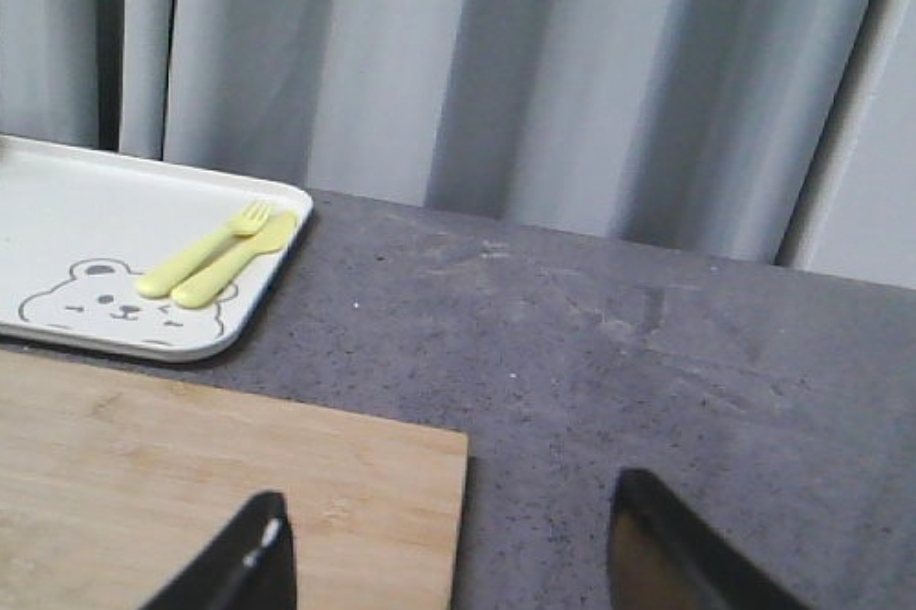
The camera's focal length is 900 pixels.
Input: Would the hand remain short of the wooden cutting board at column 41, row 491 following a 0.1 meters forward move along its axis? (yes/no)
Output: Yes.
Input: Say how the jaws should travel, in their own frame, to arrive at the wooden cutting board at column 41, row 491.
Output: It's 0.169 meters to the left, 0.133 meters down and 0.223 meters forward in the gripper's frame.
